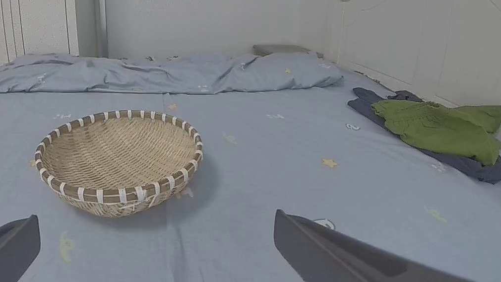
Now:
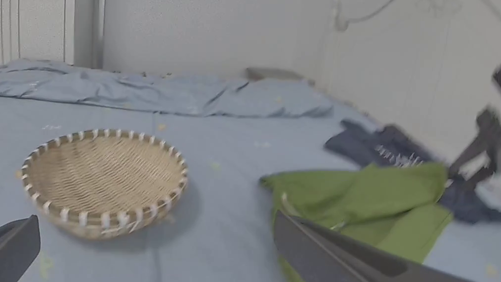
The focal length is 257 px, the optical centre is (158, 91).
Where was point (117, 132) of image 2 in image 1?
[128, 113]
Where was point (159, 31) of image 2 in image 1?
[162, 15]
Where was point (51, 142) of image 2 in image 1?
[63, 127]
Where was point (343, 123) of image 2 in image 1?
[355, 91]
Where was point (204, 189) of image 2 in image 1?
[220, 162]
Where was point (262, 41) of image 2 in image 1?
[267, 18]
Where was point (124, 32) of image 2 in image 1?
[127, 19]
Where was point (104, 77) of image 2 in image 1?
[111, 64]
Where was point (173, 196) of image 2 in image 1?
[190, 168]
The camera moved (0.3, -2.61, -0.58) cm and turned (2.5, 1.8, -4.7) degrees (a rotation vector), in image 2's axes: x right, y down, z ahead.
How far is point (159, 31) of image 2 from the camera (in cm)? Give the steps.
Match in image 1: (162, 15)
Lens distortion: small
Without the rotation = (162, 15) rotated by (-2.5, -1.8, 4.7) degrees = (160, 27)
Disparity in y = 27 − 31 = -4 px, too small to triangulate
Depth ≈ 190.1 cm
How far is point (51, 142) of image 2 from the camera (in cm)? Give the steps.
Match in image 1: (63, 127)
Lens distortion: too large to triangulate
Depth ≈ 47.9 cm
